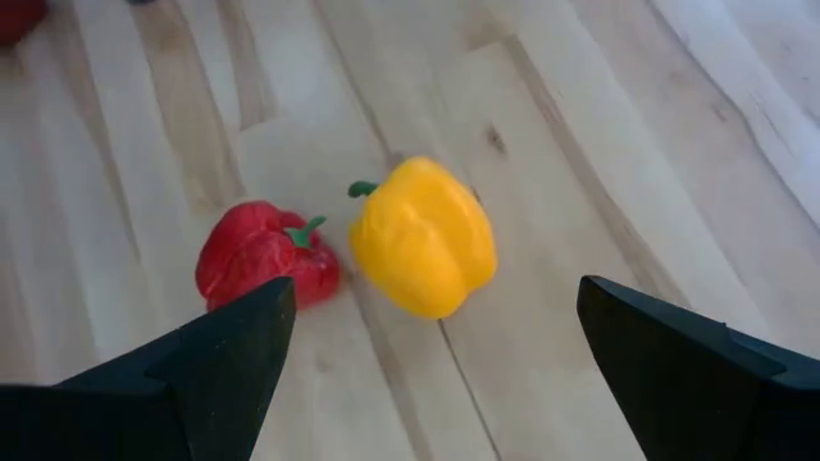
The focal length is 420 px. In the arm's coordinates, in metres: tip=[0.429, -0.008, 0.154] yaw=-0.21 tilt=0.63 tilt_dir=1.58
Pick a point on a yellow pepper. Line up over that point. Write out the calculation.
Yellow pepper: at (423, 237)
Going straight down, the gripper lands at: (464, 324)
Error right in the image ≈ -0.016 m
Error up in the image ≈ 0.038 m
Image right, in the arm's axes = (cos(yaw), sin(yaw)) = (cos(-0.21), sin(-0.21)) = (0.978, -0.208)
Image up, in the arm's axes = (-sin(yaw), cos(yaw)) = (0.208, 0.978)
Move = error right × image right + error up × image up = -0.016 × (0.978, -0.208) + 0.038 × (0.208, 0.978) = (-0.008, 0.040) m
Goal = tip + move = (0.429, -0.008) + (-0.008, 0.040) = (0.421, 0.032) m
Length of the move = √((-0.008)² + 0.040²) = 0.041 m
Lined up before moving (within 0.02 m)? 0.041 ≥ 0.02, so no
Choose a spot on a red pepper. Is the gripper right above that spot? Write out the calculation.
Red pepper: at (262, 256)
Going straight down, the gripper lands at: (464, 324)
Error right in the image ≈ -0.103 m
Error up in the image ≈ 0.032 m
Image right, in the arm's axes = (cos(yaw), sin(yaw)) = (cos(-0.21), sin(-0.21)) = (0.978, -0.208)
Image up, in the arm's axes = (-sin(yaw), cos(yaw)) = (0.208, 0.978)
Move = error right × image right + error up × image up = -0.103 × (0.978, -0.208) + 0.032 × (0.208, 0.978) = (-0.094, 0.053) m
Goal = tip + move = (0.429, -0.008) + (-0.094, 0.053) = (0.335, 0.045) m
Length of the move = √((-0.094)² + 0.053²) = 0.108 m
Lined up (within 0.02 m)? 0.108 ≥ 0.02, so no
